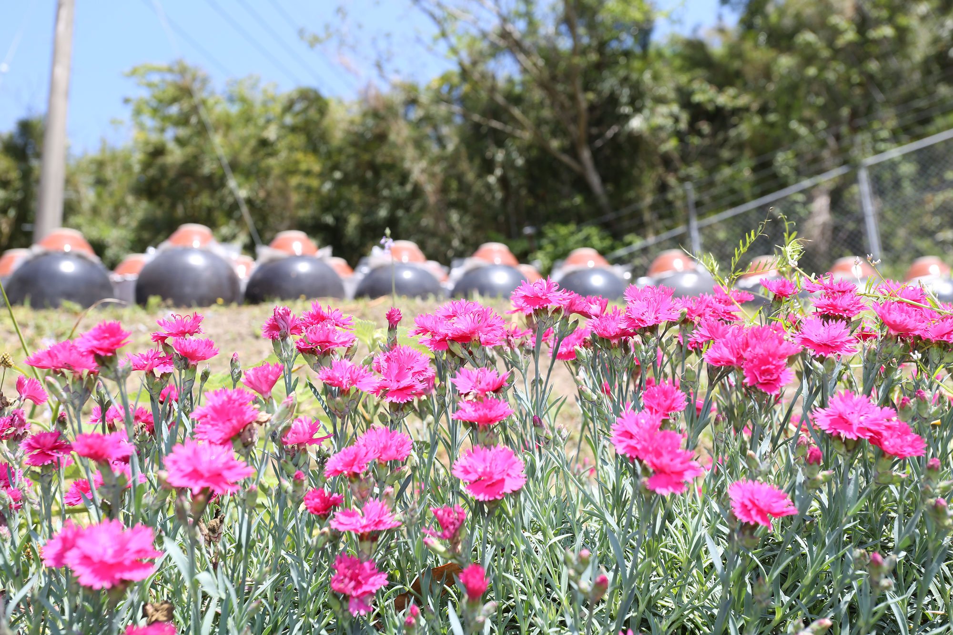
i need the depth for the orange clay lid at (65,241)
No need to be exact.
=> 4.13 m.
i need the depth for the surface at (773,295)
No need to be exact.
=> 1.54 m.
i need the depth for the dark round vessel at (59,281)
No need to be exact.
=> 3.87 m.
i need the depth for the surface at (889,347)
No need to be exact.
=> 1.41 m.
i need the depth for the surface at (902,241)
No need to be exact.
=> 6.00 m.
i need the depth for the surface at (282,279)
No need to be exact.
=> 4.05 m.
